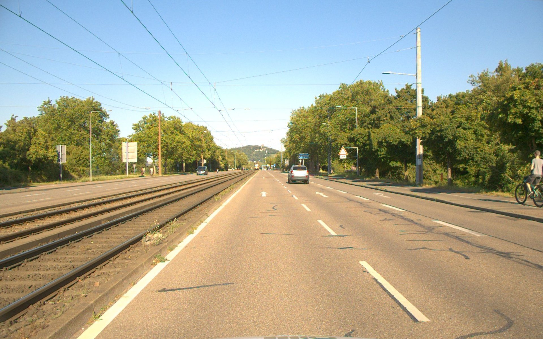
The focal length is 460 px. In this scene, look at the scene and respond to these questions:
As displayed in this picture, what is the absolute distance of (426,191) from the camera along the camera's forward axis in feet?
88.1

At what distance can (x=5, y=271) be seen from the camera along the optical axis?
727 cm

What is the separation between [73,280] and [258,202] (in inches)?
531

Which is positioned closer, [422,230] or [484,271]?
[484,271]

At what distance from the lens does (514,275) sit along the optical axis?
660cm

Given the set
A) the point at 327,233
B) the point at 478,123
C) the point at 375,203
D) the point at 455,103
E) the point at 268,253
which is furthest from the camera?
the point at 455,103

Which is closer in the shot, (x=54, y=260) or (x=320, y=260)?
(x=320, y=260)

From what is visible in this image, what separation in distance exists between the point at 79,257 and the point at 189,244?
80.1 inches

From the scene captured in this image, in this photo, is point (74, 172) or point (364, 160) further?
point (74, 172)

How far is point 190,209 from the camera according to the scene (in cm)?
1705

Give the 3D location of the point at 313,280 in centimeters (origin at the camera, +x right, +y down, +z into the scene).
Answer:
(52, 150, 627)

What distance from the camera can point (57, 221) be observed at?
578 inches

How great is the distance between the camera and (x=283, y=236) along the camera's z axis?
10376 mm

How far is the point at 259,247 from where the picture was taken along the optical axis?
8.73 metres

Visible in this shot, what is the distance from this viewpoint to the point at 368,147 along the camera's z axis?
46879 mm

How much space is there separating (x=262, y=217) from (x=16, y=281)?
805cm

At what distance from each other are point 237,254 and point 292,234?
2623 millimetres

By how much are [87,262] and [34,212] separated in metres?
9.89

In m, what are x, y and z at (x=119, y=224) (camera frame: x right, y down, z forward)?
(-4.54, 1.61, 13.25)

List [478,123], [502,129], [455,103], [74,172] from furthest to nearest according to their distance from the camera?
[455,103], [74,172], [478,123], [502,129]

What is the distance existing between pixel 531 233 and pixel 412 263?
5.29 meters

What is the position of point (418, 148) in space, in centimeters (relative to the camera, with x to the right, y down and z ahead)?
(1090, -136, 3482)

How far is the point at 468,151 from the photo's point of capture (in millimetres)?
28074
